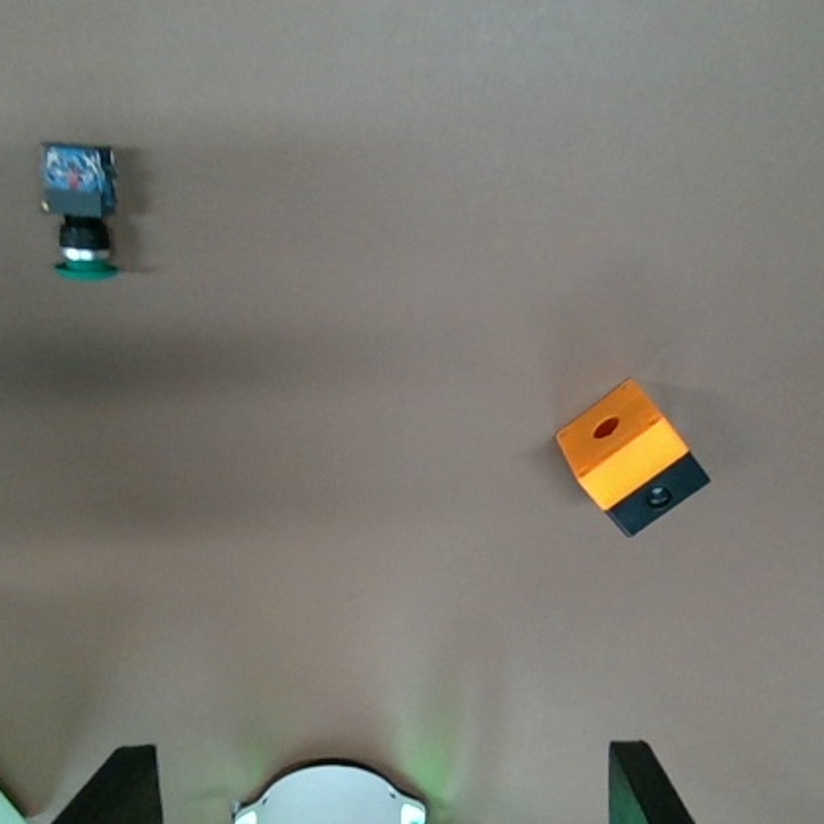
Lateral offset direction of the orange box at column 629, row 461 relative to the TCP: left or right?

right

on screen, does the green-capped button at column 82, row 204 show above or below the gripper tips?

above

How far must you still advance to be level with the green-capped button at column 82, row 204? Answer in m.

0.321

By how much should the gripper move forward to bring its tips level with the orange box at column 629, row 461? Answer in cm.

36.0

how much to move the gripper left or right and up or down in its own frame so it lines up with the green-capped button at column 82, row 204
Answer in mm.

left by 200; up by 189

